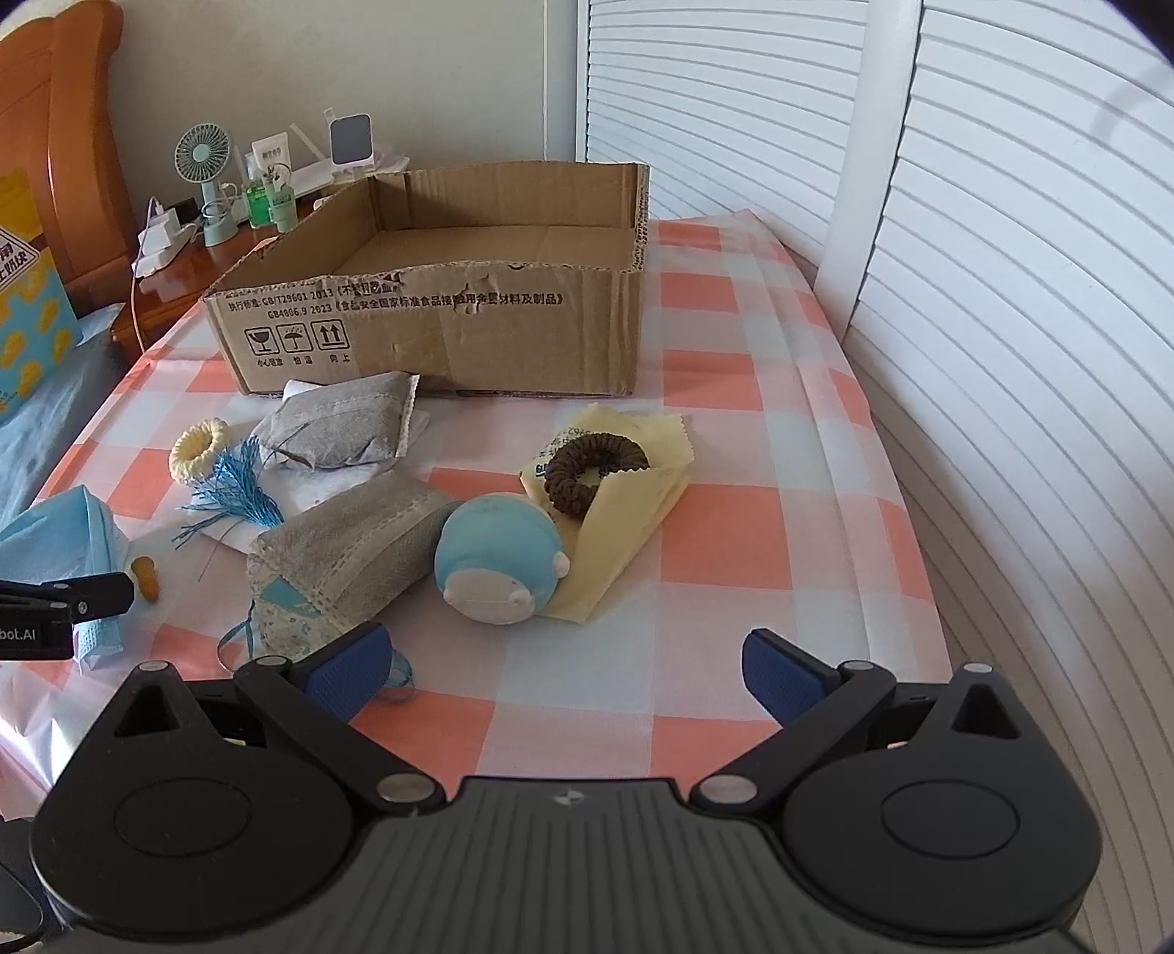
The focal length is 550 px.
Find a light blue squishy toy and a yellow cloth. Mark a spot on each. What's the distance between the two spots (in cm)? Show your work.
Light blue squishy toy: at (503, 561), depth ≈ 18.3 cm
Yellow cloth: at (629, 505), depth ≈ 21.6 cm
Difference in the image plane ≈ 5.0 cm
Depth difference = 21.6 - 18.3 = 3.3 cm
Total distance = sqrt(difference in the image plane^2 + depth difference^2) = sqrt(5.0^2 + 3.3^2) = 6.0 cm
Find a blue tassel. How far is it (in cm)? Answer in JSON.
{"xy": [234, 492], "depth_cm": 24.9}
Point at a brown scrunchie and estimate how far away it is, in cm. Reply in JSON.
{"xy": [609, 452], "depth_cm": 25.2}
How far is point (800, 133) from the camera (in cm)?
40.1
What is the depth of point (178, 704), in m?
0.063
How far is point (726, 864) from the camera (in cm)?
4.4
